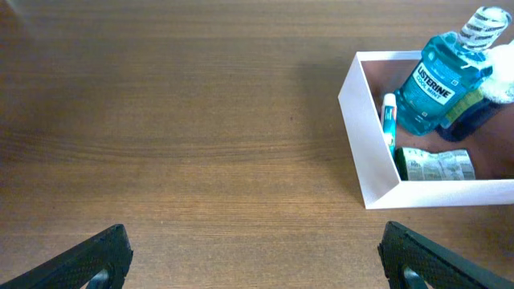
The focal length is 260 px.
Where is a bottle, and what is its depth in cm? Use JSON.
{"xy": [452, 69], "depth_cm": 29.6}
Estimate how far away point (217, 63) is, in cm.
46.8
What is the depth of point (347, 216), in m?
0.331
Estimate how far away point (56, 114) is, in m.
0.409
